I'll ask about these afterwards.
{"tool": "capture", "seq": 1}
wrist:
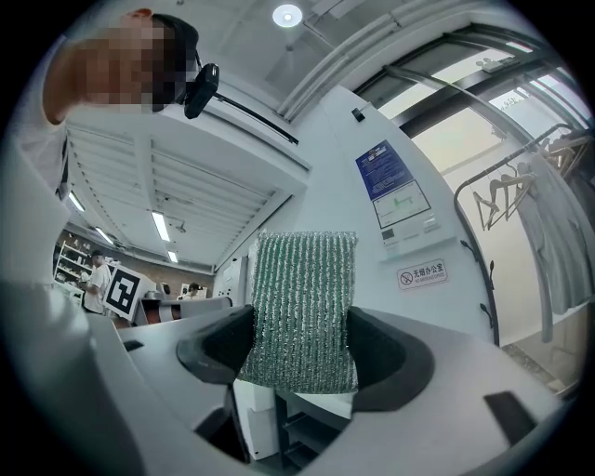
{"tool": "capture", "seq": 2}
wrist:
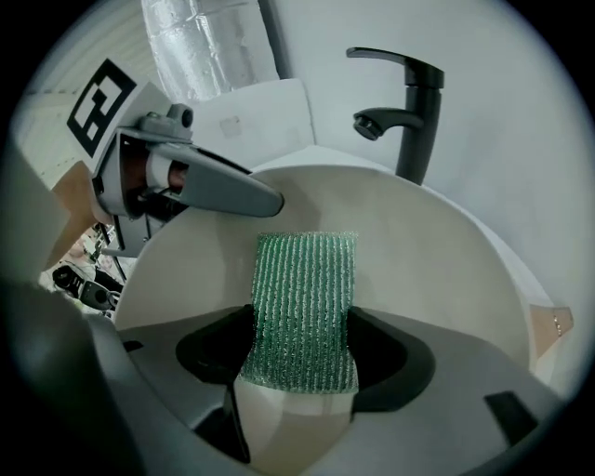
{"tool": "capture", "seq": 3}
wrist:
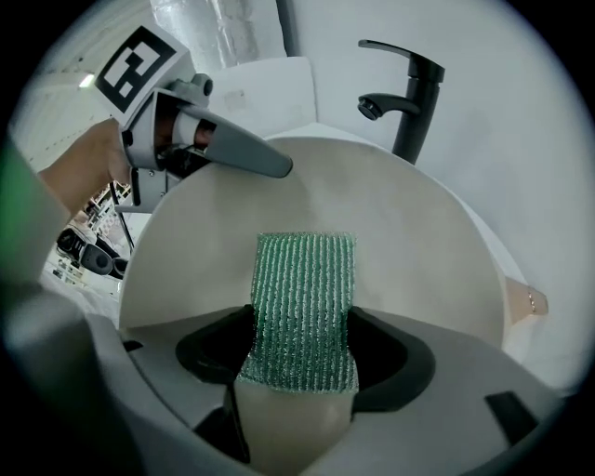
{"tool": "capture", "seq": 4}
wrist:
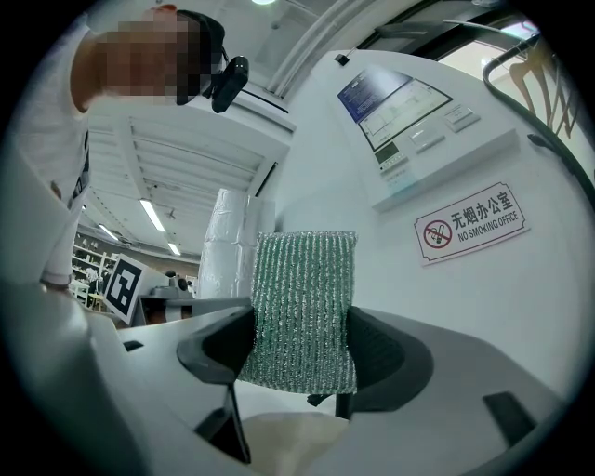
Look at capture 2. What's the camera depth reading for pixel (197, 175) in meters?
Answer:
0.07 m
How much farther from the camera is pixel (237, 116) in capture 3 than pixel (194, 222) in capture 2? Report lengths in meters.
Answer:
0.21 m
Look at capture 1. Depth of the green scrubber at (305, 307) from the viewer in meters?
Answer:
0.09 m
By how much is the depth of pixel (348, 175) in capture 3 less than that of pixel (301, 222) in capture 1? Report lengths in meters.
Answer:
1.30 m
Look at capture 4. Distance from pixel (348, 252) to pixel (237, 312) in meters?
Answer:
0.08 m
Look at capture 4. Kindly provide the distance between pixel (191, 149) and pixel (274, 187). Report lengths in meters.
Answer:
1.22 m
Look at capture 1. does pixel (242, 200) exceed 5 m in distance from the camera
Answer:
nope
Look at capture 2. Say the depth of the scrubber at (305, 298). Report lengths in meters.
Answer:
0.09 m
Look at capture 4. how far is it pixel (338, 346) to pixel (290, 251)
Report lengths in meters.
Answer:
0.07 m
